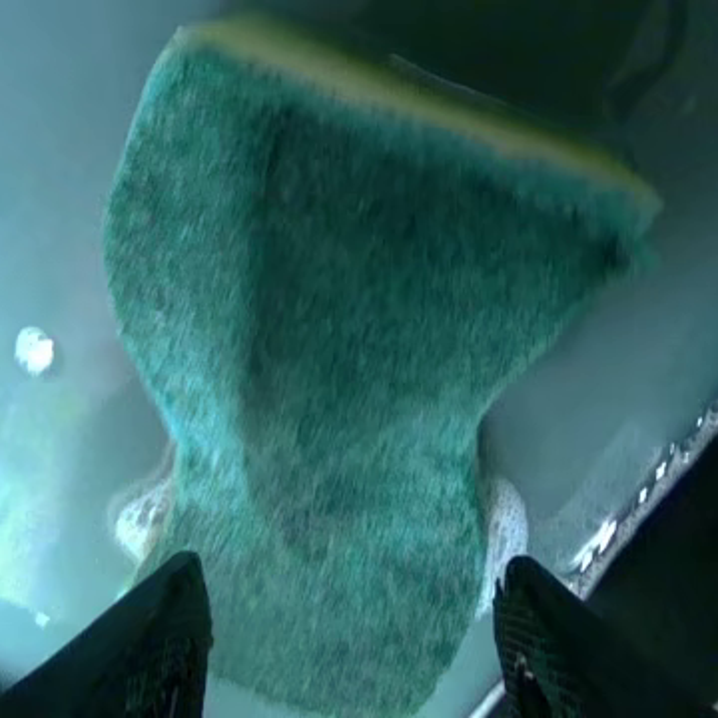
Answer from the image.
According to the camera on the gripper, do we move up or down to point at the sponge at (348, 342)? Tell me briefly. Answer: Needs to go up.
depth from camera for the sponge at (348, 342)
Give it in inches. Tell me briefly. Answer: 4 inches, roughly.
